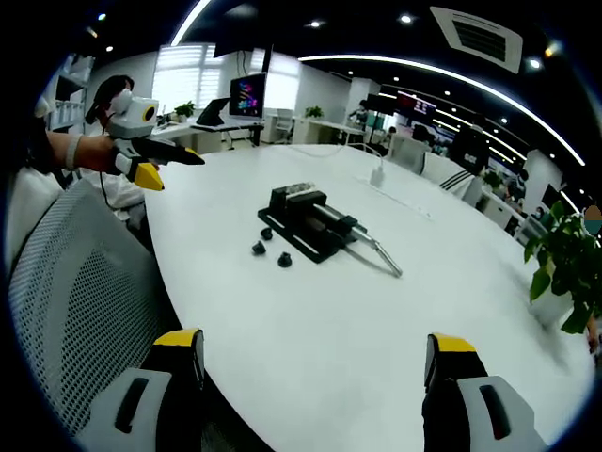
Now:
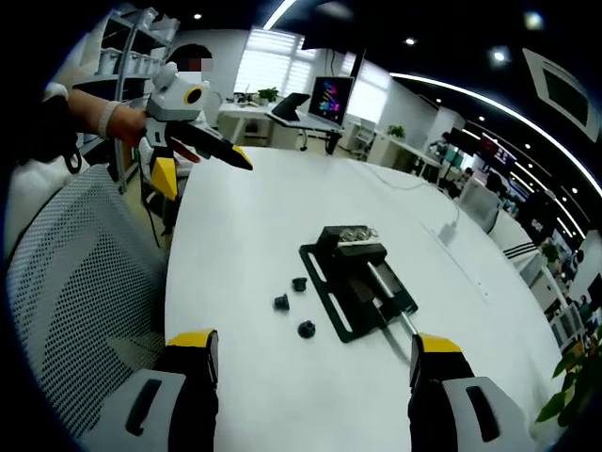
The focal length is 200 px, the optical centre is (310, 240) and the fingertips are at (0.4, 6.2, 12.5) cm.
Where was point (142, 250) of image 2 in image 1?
[132, 247]
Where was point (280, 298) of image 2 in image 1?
[257, 245]
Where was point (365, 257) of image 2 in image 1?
[310, 201]
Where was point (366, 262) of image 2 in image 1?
[312, 204]
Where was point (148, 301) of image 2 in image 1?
[146, 288]
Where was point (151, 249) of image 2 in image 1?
[139, 246]
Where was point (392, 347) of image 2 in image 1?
[358, 260]
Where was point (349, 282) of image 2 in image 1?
[304, 220]
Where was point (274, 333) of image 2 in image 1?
[259, 270]
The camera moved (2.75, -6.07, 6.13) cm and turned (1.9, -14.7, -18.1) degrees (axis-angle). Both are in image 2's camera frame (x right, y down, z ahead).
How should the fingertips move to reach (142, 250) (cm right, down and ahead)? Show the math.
In image 1: (132, 247)
Lens distortion: large, but it has little effect on this depth
With the camera's turn undone = (132, 247) rotated by (-1.9, 14.7, 18.1) degrees = (212, 212)
Disparity in x = 212 - 142 = 70 px
Pixels from centre = 212 - 310 = -98 px
Depth = (focal length × move right - pixels from centre × move ahead) / disparity = (200 × 2.75 - (-98) × 6.13) / 70 = (550 - (-600.74)) / 70 = 1150.74 / 70 = 16.4 cm
Right of the camera ≈ -18.8 cm
Down from the camera ≈ 1.2 cm
Offset = (right, down, depth) - fingertips = (-18.8, 1.2, 16.4) - (0.4, 6.2, 12.5) = (-19.2, -5.0, 3.9) cm
Is that point where the fingertips would close? no
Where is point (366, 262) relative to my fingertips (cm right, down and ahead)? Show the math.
In image 1: (312, 204)
Lens distortion: small
With the camera's turn undone = (312, 204) rotated by (-1.9, 14.7, 18.1) degrees = (374, 220)
Disparity in y = 220 - 262 = -42 px
Pixels from centre = 220 - 240 = -20 px
Depth = (focal length × move down - pixels from centre × move ahead) / disparity = (200 × (-6.07) - (-20) × 6.13) / (-42) = (-1214 - (-122.6)) / (-42) = -1091.4 / (-42) = 26.0 cm
Right of the camera ≈ 7.5 cm
Down from the camera ≈ 2.9 cm
Offset = (right, down, depth) - fingertips = (7.5, 2.9, 26.0) - (0.4, 6.2, 12.5) = (7.1, -3.3, 13.5) cm
Is that point where the fingertips would close? no
